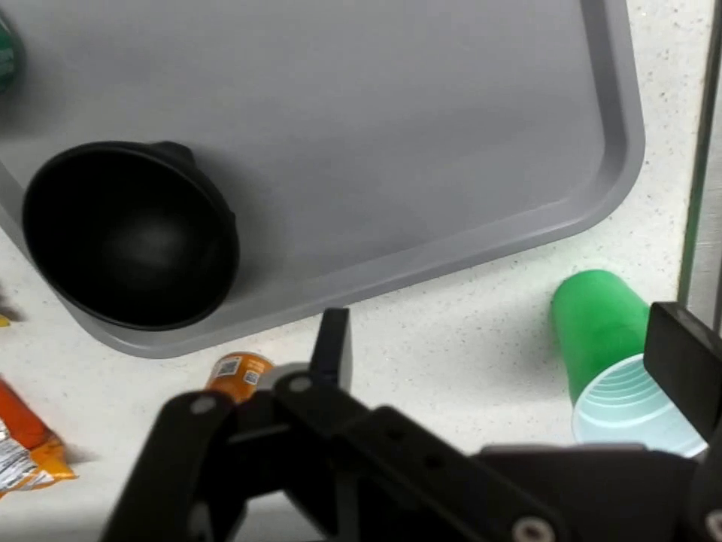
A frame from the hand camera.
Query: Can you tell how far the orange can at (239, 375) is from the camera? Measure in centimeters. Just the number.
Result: 41.6
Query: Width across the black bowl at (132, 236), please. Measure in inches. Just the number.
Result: 4.8
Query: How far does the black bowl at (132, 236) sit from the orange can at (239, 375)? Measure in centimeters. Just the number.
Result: 12.7
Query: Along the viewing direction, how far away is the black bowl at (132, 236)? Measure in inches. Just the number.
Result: 14.4
